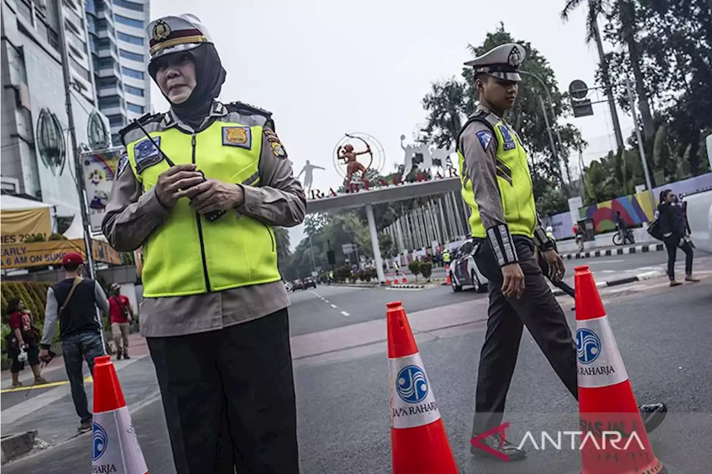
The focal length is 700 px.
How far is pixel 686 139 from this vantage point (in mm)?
32656

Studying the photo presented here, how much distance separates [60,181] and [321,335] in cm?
2356

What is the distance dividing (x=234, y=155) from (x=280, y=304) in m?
0.50

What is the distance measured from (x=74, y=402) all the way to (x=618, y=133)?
32.9 metres

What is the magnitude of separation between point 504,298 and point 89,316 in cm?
485

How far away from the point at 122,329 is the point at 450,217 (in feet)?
144

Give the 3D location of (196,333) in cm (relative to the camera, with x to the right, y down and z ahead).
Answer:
(-49, 29, 214)

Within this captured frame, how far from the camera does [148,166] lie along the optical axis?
88.9 inches

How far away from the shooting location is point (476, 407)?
344cm

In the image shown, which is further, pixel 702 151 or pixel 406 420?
pixel 702 151

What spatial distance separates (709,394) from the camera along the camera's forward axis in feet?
13.1

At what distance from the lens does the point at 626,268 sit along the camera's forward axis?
1548 centimetres

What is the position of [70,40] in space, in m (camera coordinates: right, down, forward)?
(-20.81, -14.32, 51.31)

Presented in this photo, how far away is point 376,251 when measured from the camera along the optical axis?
122 ft

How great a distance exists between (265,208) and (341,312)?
1680 cm

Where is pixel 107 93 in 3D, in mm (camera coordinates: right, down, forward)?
(-27476, -15845, 77750)

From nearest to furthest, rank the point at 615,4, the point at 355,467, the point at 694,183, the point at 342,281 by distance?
the point at 355,467
the point at 694,183
the point at 615,4
the point at 342,281

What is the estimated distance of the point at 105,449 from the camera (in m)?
2.39

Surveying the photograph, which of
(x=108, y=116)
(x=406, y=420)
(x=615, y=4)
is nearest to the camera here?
(x=406, y=420)

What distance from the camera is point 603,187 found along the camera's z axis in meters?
34.6

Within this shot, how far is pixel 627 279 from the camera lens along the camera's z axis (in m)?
12.5

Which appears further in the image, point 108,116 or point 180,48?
point 108,116

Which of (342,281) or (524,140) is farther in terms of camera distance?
(342,281)
